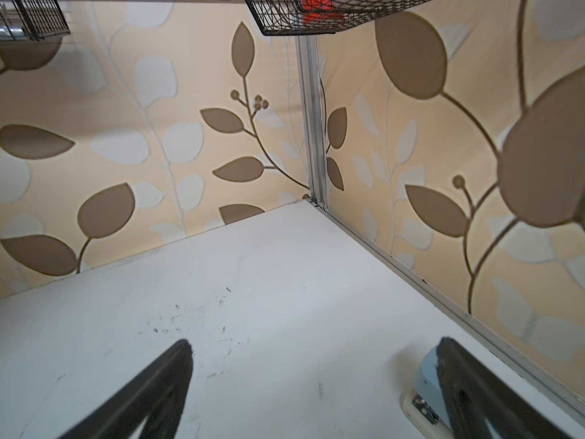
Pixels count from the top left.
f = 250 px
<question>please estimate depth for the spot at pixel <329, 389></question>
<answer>24.0 centimeters.</answer>
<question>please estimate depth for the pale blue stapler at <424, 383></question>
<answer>17.7 centimeters.</answer>
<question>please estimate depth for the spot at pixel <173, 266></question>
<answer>45.7 centimeters.</answer>
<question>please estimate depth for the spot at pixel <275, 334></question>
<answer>30.2 centimeters.</answer>
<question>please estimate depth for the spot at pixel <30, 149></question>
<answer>42.4 centimeters.</answer>
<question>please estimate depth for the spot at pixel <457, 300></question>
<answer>34.4 centimeters.</answer>
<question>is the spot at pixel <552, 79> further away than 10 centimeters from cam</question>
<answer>yep</answer>
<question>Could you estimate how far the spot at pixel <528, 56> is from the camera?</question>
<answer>I'd say 19.6 centimeters.</answer>
